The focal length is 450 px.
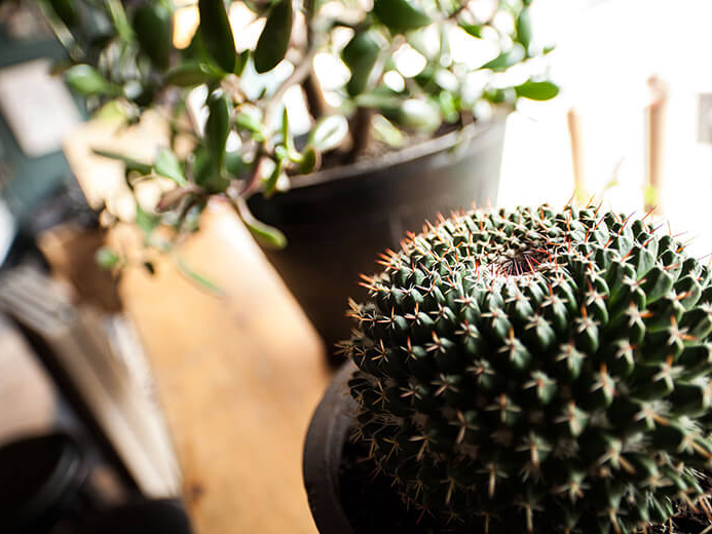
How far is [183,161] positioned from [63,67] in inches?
11.5

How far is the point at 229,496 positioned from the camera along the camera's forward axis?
53 centimetres

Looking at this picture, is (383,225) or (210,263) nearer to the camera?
(383,225)

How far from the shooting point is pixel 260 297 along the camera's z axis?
956mm

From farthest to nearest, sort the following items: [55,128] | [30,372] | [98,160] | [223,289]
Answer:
[55,128], [30,372], [98,160], [223,289]

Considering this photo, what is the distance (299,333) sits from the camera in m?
0.82

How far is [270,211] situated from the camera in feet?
1.84

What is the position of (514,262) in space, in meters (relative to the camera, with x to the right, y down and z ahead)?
(0.11, 0.00, 0.32)

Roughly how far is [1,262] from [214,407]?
4.30 meters

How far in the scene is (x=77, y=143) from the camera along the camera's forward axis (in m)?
1.69

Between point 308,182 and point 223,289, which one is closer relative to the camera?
point 308,182

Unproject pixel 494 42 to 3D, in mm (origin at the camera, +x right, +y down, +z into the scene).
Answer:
(153, -248, 499)

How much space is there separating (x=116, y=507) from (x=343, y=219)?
88cm

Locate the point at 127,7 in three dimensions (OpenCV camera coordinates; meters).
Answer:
(-0.30, -0.34, 0.58)

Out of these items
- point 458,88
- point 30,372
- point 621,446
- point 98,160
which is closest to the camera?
point 621,446

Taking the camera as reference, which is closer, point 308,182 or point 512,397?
point 512,397

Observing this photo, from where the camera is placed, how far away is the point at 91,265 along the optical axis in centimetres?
117

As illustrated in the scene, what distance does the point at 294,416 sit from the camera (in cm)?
64

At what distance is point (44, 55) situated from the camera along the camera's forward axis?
4301 millimetres

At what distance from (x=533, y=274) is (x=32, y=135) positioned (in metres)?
5.36

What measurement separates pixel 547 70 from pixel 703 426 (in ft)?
1.66

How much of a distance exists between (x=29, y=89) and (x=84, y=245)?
417cm

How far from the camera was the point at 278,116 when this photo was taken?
0.63 meters
